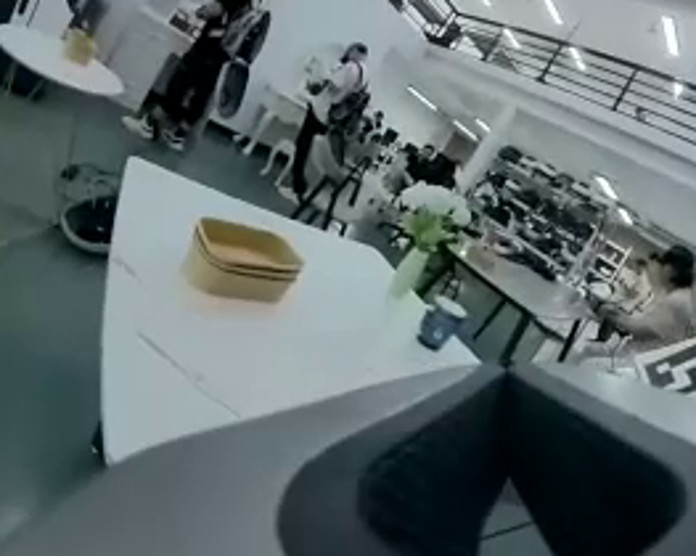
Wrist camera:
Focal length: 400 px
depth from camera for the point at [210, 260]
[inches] Roughly 24 in from the viewpoint.
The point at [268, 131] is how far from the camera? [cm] The depth is 424 cm.
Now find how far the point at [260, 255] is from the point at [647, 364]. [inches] Estimated: 25 in.
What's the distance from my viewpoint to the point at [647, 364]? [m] 0.25 m, roughly.
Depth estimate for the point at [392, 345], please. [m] It's 0.77 m away.
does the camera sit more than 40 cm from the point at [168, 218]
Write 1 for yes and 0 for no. 1
